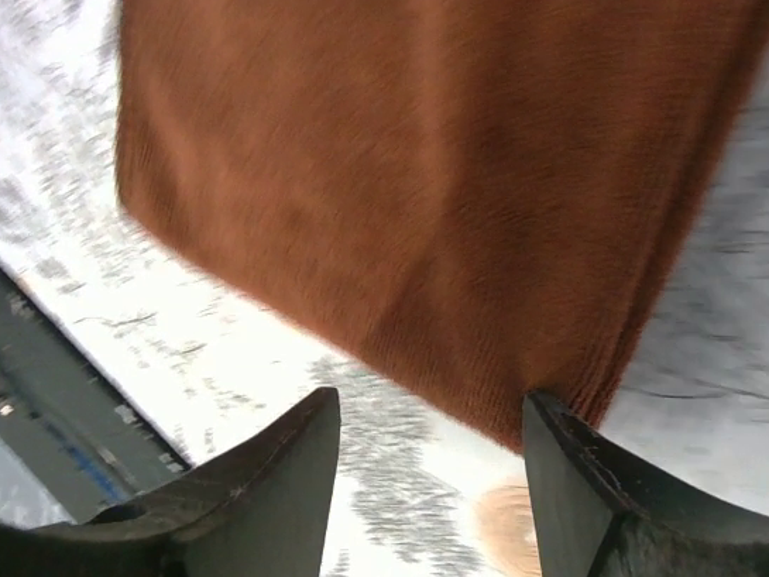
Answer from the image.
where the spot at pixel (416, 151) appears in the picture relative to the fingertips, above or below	above
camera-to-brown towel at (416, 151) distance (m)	0.15
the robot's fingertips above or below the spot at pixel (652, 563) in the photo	above
